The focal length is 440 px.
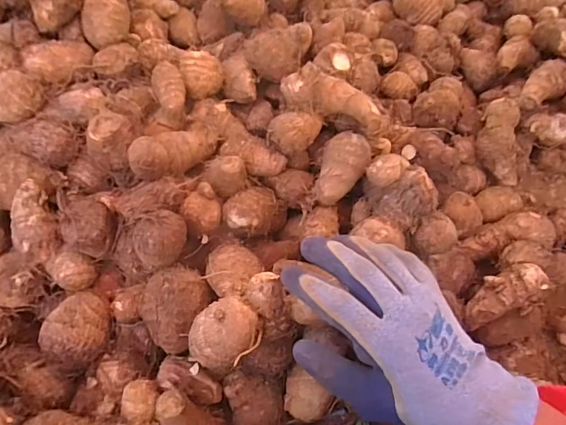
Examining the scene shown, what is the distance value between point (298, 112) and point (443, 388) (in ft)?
0.857

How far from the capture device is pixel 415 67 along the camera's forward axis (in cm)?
54.9

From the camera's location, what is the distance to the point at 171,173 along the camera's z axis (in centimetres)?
41.4

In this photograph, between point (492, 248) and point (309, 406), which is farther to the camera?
point (492, 248)

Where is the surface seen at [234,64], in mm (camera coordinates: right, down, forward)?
(-53, -160, 476)

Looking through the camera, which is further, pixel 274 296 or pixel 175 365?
pixel 175 365

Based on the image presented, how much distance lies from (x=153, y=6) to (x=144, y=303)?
34.9 centimetres

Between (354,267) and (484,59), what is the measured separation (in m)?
0.419

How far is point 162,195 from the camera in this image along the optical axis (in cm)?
38.7

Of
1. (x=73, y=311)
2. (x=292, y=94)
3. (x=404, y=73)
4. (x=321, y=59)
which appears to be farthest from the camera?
(x=404, y=73)

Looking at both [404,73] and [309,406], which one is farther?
[404,73]

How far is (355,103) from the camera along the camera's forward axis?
1.318 feet

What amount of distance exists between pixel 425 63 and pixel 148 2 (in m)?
0.347

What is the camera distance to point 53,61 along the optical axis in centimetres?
42.5

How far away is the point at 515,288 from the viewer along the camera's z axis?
40.8 cm

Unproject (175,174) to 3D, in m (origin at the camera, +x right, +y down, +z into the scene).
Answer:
(-0.101, -0.036, 0.417)

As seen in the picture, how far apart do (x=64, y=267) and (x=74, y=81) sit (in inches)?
7.38

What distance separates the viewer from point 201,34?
0.523 metres

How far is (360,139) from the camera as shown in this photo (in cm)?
41.8

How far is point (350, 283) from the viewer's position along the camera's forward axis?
0.931 feet

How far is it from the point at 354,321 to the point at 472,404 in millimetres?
88

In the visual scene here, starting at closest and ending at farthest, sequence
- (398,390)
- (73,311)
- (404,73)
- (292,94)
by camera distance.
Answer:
(398,390), (73,311), (292,94), (404,73)

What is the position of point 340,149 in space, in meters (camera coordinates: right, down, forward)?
(0.054, -0.060, 0.417)
